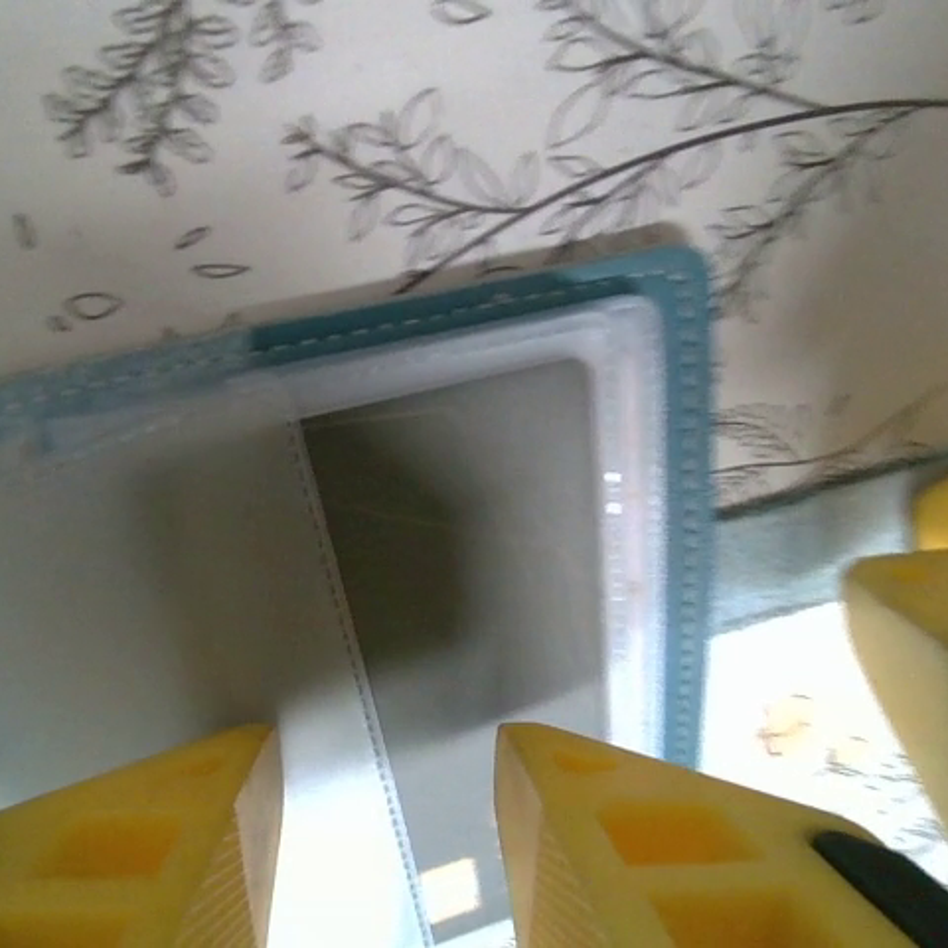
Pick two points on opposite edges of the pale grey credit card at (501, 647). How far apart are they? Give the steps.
True size: about 3.5 cm
Opposite edges: (370, 682), (599, 622)
Size in pixels = sqrt((599 - 370)^2 + (682 - 622)^2) = 237 px
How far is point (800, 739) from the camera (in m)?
0.14
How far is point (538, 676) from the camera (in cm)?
11.4
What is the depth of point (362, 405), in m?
0.09
